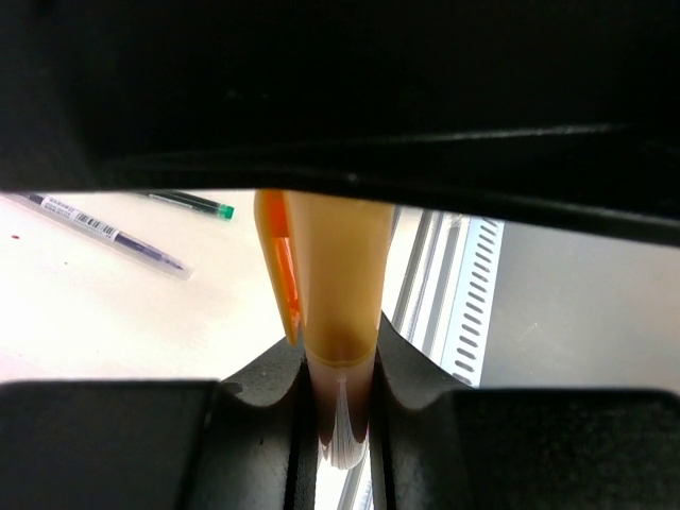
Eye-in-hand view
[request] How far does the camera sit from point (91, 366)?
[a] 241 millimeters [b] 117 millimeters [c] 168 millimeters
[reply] a
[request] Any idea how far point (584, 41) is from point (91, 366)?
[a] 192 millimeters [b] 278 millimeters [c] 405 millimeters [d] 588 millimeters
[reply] b
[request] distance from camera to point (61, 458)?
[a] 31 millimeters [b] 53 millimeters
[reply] a
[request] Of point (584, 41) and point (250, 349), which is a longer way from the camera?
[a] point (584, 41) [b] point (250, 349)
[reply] b
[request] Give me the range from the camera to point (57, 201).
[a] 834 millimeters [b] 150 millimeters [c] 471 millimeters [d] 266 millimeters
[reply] d
